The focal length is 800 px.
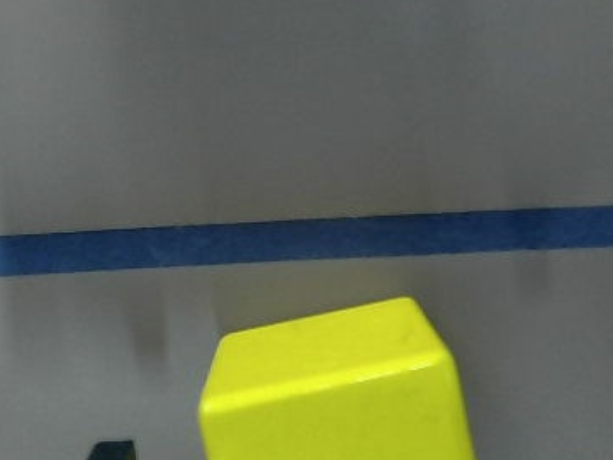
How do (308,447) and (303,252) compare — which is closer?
(308,447)

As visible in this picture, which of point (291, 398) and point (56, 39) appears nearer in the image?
point (291, 398)

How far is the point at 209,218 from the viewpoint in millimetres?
192

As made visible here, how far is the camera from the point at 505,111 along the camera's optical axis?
0.619ft

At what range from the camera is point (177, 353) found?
0.648 feet

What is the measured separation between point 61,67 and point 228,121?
4.1cm

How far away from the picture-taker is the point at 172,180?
0.623ft

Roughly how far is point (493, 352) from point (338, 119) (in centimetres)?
7.0

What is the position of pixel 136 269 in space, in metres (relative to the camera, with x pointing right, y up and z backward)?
(-0.041, -0.009, -0.194)

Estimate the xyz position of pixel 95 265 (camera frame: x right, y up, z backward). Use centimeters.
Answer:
(-5.1, -0.9, -19.3)

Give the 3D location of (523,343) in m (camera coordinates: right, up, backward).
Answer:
(0.054, -0.028, -0.199)

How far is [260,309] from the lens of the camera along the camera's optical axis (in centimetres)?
19.6

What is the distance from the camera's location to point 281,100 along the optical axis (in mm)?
187

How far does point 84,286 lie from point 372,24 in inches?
3.68

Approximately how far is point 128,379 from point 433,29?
0.370 feet

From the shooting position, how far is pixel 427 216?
19.3 centimetres

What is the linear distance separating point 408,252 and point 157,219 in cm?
6.1

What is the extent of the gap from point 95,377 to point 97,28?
0.279 feet

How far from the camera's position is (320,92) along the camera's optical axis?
0.614ft

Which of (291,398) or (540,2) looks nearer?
(291,398)

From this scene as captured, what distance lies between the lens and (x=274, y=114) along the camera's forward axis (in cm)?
18.8
